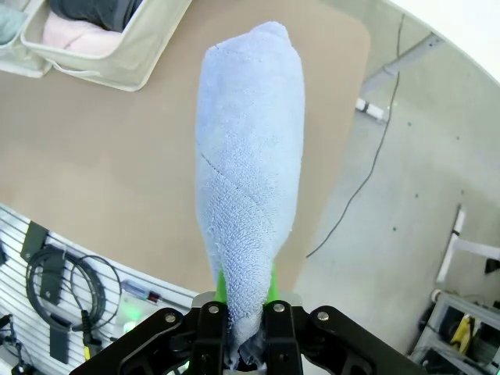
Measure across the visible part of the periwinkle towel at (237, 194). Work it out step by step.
Physical span ~ 4.9 cm
Opposite edges: (196, 192), (297, 197)
Span in pixels = sqrt((297 - 196)**2 + (197 - 192)**2) = 101 px
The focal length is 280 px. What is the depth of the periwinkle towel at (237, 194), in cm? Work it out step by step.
Depth = focal length * physical span / span in pixels = 280 * 4.9 / 101 = 13.6 cm
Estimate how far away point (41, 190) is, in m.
0.430
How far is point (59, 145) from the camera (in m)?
0.432
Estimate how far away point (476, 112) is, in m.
1.514
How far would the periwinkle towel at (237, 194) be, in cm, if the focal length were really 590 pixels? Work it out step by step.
Depth = focal length * physical span / span in pixels = 590 * 4.9 / 101 = 28.6 cm
